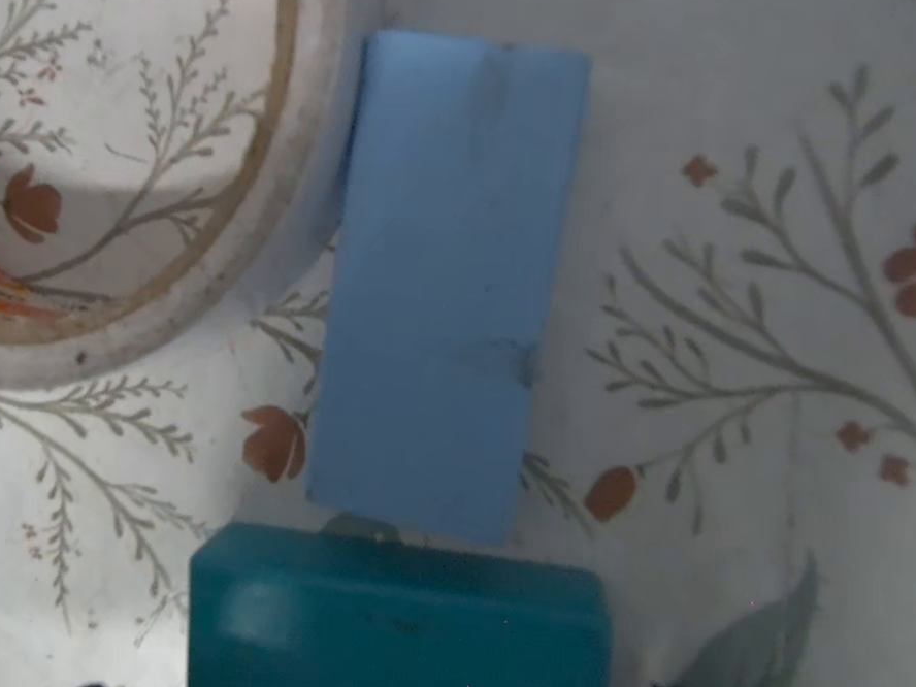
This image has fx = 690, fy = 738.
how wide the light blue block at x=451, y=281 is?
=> That'd be about 2.8 cm.
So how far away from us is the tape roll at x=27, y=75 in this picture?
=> It's 11.6 cm away.
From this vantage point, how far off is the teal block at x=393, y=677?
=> Close to 9.6 cm.
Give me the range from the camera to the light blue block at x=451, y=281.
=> Depth: 9.0 cm.
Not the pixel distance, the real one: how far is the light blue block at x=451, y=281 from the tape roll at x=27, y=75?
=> They're about 8.1 cm apart.
